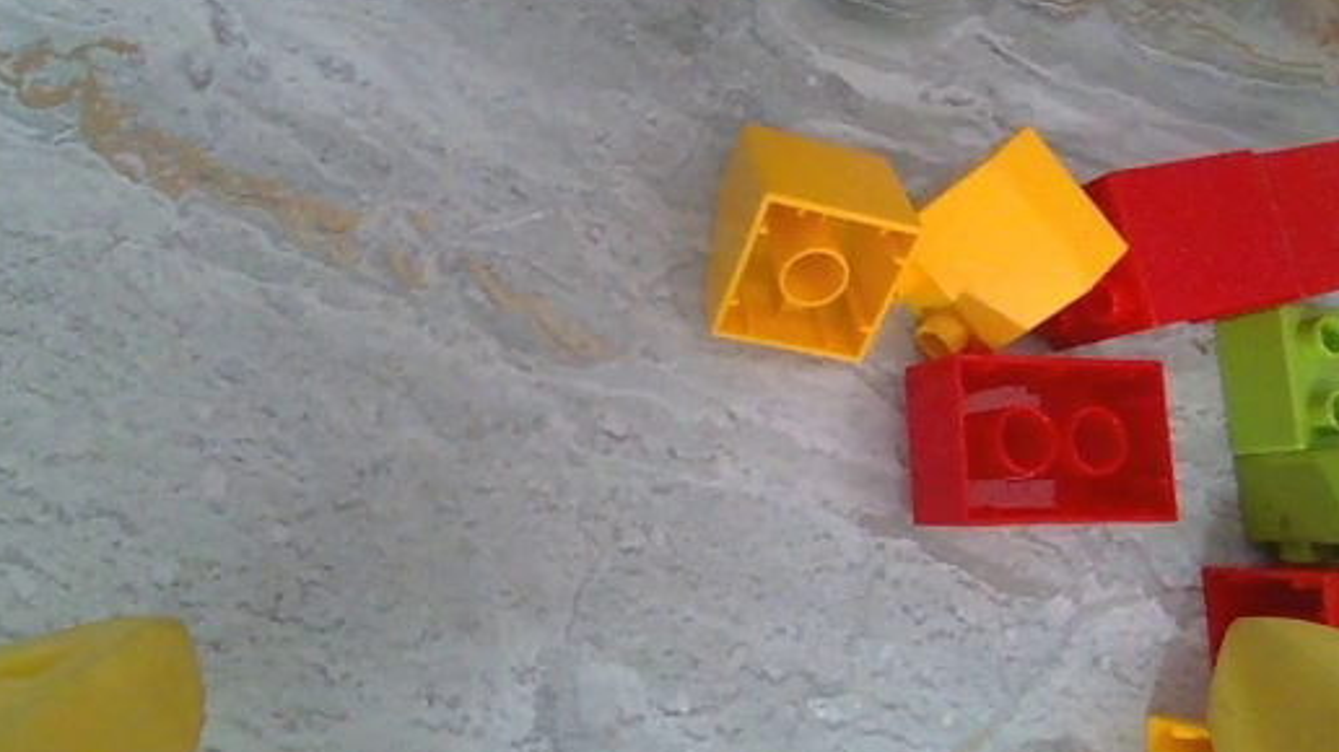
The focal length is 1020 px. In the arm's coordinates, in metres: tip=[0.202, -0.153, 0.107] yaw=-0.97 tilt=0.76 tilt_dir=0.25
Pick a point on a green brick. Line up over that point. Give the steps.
Green brick: pixel (1309, 372)
Going straight down, the gripper lands at: (538, 620)
Gap right in the image ≈ 0.161 m
Gap up in the image ≈ 0.050 m
Image right, in the arm's axes = (cos(yaw), sin(yaw)) = (cos(-0.97), sin(-0.97)) = (0.565, -0.825)
Image up, in the arm's axes = (-sin(yaw), cos(yaw)) = (0.825, 0.565)
Move = gap right × image right + gap up × image up = 0.161 × (0.565, -0.825) + 0.050 × (0.825, 0.565) = (0.132, -0.105) m
Goal = tip + move = (0.202, -0.153) + (0.132, -0.105) = (0.334, -0.258) m
Length of the move = √(0.132² + (-0.105)²) = 0.169 m
Lined up already (within 0.02 m)? 0.169 ≥ 0.02, so no
